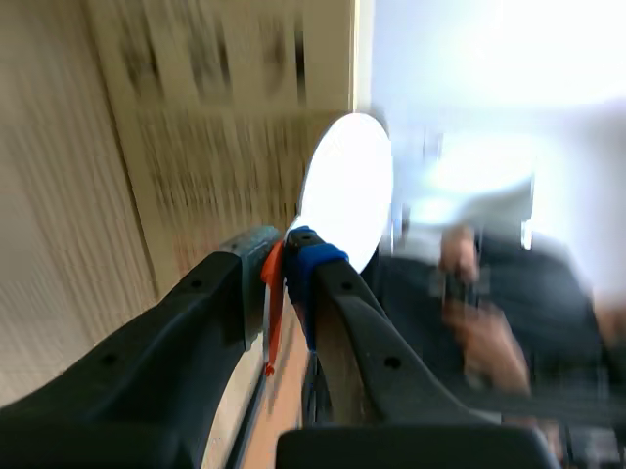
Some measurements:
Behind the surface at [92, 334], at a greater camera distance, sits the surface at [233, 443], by 19 cm.
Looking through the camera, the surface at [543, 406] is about 71 cm away.
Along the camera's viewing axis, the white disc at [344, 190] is 15 cm out.
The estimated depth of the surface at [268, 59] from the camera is 14 cm.
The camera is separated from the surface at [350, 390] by 7 cm.
